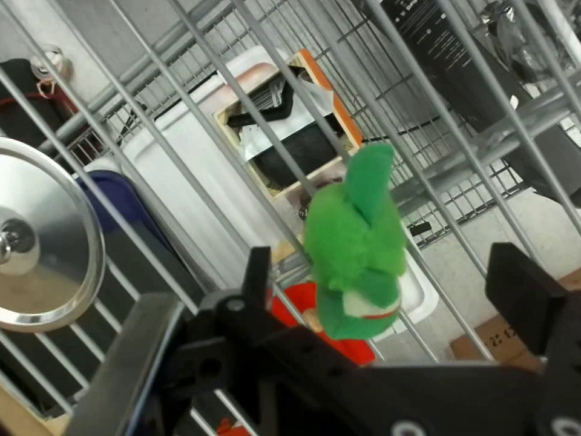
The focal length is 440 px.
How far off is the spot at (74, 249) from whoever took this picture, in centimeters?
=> 21.2 centimeters
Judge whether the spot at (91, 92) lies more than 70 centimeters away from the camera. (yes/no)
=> Yes
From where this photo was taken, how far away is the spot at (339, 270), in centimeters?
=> 16.4 centimeters
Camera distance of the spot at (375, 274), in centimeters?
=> 16.4 centimeters
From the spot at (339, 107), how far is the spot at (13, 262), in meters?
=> 0.394 meters
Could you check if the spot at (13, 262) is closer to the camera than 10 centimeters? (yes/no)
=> No
